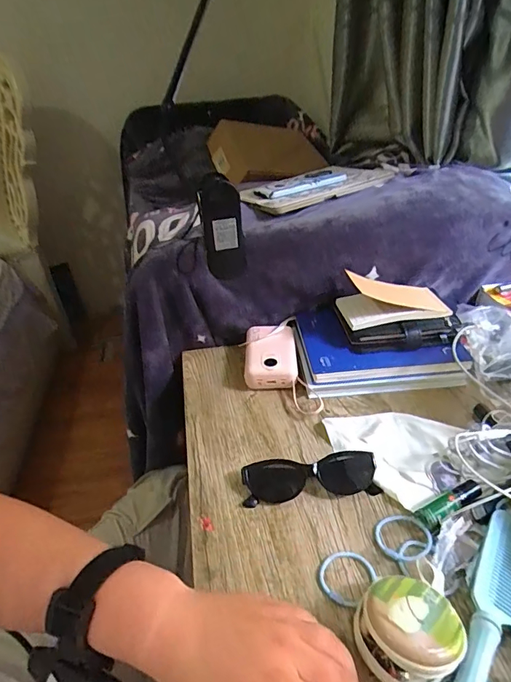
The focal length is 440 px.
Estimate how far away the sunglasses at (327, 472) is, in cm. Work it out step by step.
Edges: (242, 483), (375, 469)
Real span ≈ 14.0 cm
Span in the image = √((375 - 242)² + (483 - 469)²) = 134 px
Distance = focal length · real span / span in the image = 440 · 14.0 / 134 = 46.0 cm
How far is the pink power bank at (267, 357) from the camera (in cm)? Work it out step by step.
Edges: (269, 326), (269, 390)
Real span ≈ 8.8 cm
Span in the image = 390 - 326 = 64 px
Distance = focal length · real span / span in the image = 440 · 8.8 / 64 = 60.5 cm
